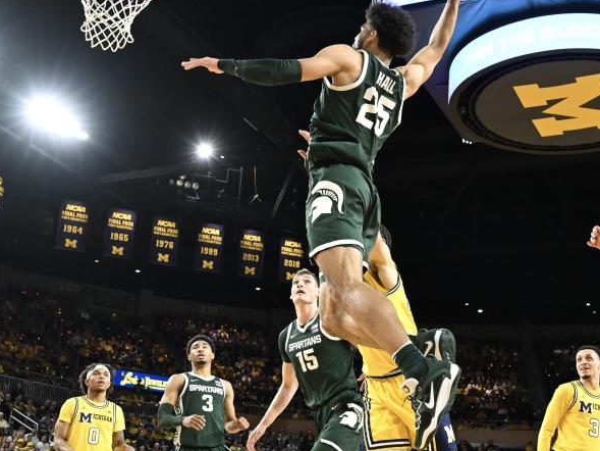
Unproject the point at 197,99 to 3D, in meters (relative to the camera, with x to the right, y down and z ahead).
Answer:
(-2.47, -3.02, 21.82)

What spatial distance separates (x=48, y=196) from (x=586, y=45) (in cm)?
2121

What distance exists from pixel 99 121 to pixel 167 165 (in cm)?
241

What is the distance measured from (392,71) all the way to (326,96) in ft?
1.37

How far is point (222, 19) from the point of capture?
58.4 feet

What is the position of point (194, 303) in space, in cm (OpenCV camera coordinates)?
(-378, 277, 3251)

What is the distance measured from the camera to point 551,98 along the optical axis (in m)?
11.2

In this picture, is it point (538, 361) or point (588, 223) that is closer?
point (588, 223)

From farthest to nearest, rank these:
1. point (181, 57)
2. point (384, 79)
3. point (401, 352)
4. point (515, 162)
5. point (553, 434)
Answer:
1. point (515, 162)
2. point (181, 57)
3. point (553, 434)
4. point (384, 79)
5. point (401, 352)

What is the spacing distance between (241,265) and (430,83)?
64.6 ft

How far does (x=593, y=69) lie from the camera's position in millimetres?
10473

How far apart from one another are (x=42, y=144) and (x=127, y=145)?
2.34 m

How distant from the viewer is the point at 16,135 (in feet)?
80.4

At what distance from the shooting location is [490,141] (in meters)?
12.5

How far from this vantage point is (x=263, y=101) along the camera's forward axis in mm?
19523

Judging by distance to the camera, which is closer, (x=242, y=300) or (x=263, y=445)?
(x=263, y=445)

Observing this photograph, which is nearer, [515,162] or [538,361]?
[515,162]

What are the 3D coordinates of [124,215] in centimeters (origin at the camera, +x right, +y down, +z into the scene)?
(-569, -32, 2956)

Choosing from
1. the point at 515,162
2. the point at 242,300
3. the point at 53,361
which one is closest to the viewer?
the point at 515,162

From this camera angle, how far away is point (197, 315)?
32.3 m

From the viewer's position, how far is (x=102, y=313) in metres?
30.7

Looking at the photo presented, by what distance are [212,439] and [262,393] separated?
22782 millimetres

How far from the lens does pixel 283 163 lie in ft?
76.2
